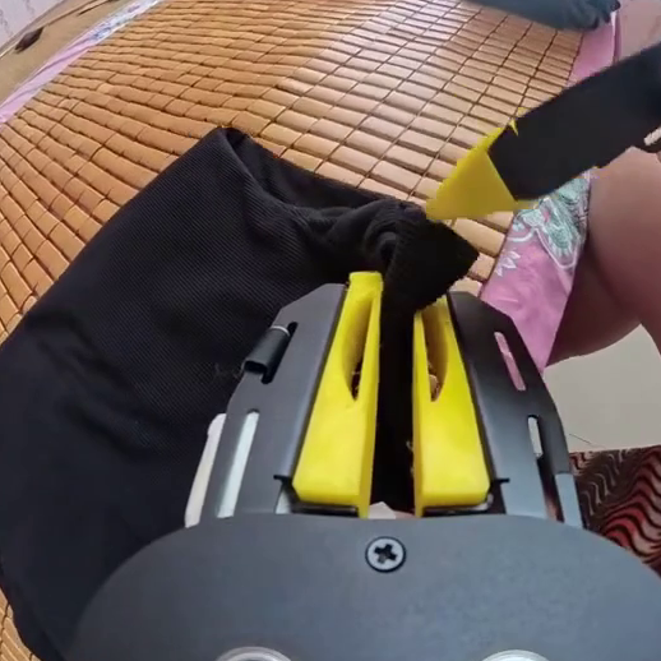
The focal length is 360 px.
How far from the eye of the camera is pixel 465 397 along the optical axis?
78 millimetres

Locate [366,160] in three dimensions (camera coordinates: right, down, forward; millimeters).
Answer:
(26, -132, 259)

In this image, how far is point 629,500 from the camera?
0.23m

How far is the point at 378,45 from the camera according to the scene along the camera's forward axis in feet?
1.07

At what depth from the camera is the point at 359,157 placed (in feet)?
0.86

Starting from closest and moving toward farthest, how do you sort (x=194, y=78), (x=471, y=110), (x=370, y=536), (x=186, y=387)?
(x=370, y=536), (x=186, y=387), (x=471, y=110), (x=194, y=78)

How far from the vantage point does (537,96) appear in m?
0.27

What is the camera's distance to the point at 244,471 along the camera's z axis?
0.231 ft

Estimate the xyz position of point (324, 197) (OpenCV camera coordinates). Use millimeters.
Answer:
(-6, -94, 247)

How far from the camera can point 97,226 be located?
0.29 metres

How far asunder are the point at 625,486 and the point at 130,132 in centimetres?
62.5

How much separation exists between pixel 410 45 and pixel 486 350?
0.41 metres

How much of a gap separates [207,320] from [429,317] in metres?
0.15

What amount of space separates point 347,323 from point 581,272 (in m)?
0.28

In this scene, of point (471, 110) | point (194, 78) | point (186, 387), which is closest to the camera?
point (186, 387)

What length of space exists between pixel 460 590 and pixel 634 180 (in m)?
0.30

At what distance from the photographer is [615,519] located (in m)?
0.24

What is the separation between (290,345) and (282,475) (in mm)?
35

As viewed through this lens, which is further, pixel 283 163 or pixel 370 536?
pixel 283 163

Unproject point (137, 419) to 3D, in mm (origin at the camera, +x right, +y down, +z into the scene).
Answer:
(-118, 56, 205)

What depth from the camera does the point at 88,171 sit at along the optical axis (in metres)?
0.32

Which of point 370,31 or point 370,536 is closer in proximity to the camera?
point 370,536

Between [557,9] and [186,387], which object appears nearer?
[186,387]
